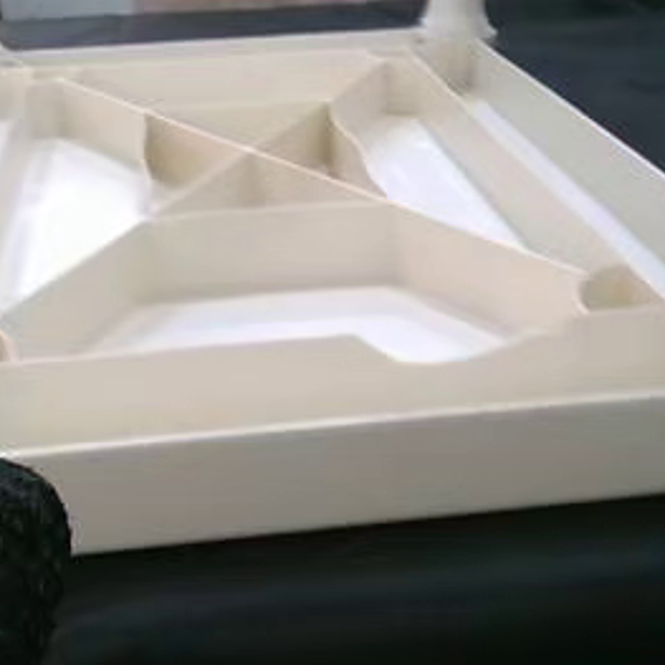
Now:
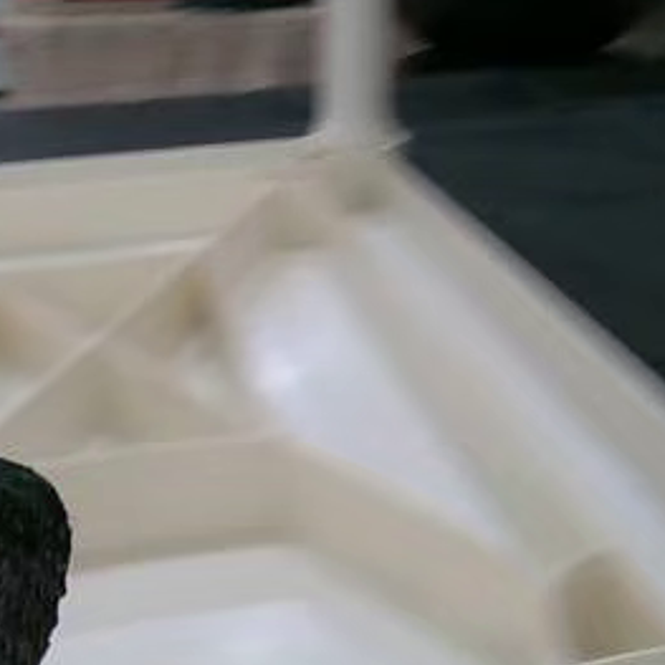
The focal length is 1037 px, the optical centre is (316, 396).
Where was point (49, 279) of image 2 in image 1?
[204, 117]
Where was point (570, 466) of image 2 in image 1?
[613, 243]
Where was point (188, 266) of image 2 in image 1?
[319, 108]
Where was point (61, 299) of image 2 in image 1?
[214, 132]
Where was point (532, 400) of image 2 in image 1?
[588, 205]
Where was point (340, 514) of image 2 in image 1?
[434, 260]
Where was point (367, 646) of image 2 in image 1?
[451, 337]
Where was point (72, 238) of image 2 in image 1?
[214, 99]
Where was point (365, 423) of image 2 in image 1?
[454, 221]
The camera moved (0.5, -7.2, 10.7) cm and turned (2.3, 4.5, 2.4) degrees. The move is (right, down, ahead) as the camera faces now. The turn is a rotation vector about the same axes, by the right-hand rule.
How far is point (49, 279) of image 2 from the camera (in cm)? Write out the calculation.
Match in image 1: (204, 117)
Lens distortion: small
Corrected for the turn = (204, 117) rotated by (-2.3, -4.5, -2.4) degrees = (111, 165)
Disparity in y = 165 - 279 = -114 px
Pixels from centre = 165 - 396 = -231 px
Depth = (focal length × move down - pixels from centre × move ahead) / disparity = (1037 × (-7.2) - (-231) × 10.7) / (-114) = (-7466.4 - (-2471.7)) / (-114) = -4994.7 / (-114) = 43.8 cm
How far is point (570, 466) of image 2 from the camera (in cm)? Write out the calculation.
Match in image 1: (613, 243)
Lens distortion: small
Corrected for the turn = (613, 243) rotated by (-2.3, -4.5, -2.4) degrees = (520, 277)
Disparity in y = 277 - 466 = -189 px
Pixels from centre = 277 - 396 = -119 px
Depth = (focal length × move down - pixels from centre × move ahead) / disparity = (1037 × (-7.2) - (-119) × 10.7) / (-189) = (-7466.4 - (-1273.3)) / (-189) = -6193.1 / (-189) = 32.8 cm
